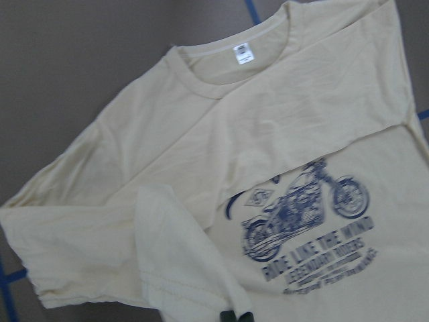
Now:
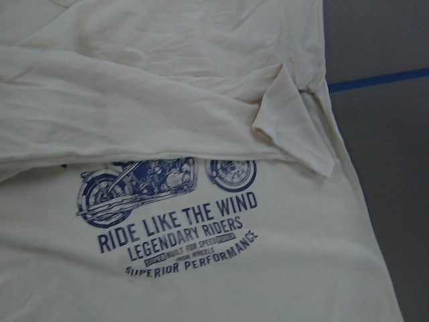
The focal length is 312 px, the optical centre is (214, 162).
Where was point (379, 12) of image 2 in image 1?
out of view
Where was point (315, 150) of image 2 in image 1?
out of view
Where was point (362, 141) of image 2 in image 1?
out of view
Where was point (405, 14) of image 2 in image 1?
out of view
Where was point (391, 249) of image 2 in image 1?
out of view
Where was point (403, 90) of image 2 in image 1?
out of view
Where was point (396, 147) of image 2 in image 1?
out of view
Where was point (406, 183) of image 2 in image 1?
out of view
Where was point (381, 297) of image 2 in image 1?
out of view
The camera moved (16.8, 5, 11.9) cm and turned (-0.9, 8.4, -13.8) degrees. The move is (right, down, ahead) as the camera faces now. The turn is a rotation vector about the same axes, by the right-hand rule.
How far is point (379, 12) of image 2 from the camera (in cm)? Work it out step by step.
Same point in image 1: out of view, so can't triangulate
Depth by eye ≈ 36.8 cm
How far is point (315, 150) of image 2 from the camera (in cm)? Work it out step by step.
Same point in image 1: out of view, so can't triangulate
Depth by eye ≈ 33.6 cm
